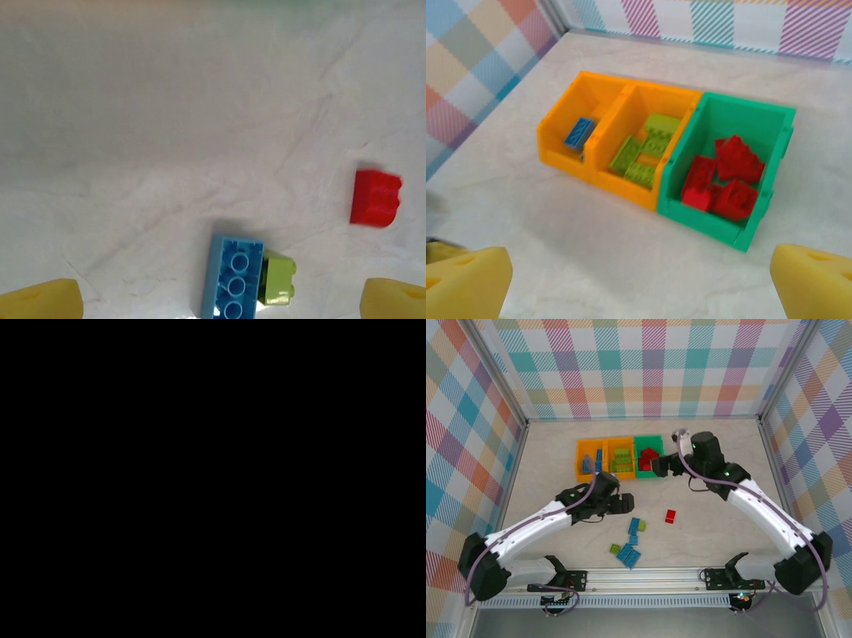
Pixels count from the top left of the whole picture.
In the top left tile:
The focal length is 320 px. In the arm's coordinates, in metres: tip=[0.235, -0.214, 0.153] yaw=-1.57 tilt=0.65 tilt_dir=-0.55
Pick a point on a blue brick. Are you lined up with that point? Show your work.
Blue brick: pixel (235, 285)
Where the gripper would land if lowered vertically: (145, 243)
Offset right in the picture ≈ 0.058 m
Offset up in the picture ≈ -0.029 m
Picture right, in the arm's axes = (cos(yaw), sin(yaw)) = (cos(-1.57), sin(-1.57)) = (0.001, -1.000)
Picture up, in the arm's axes = (-sin(yaw), cos(yaw)) = (1.000, 0.001)
Move = offset right × picture right + offset up × picture up = 0.058 × (0.001, -1.000) + (-0.029) × (1.000, 0.001) = (-0.029, -0.058) m
New position = tip + move = (0.235, -0.214) + (-0.029, -0.058) = (0.206, -0.272) m
Length of the move = √((-0.029)² + (-0.058)²) = 0.065 m
Lined up (within 0.02 m)? 0.065 ≥ 0.02, so no
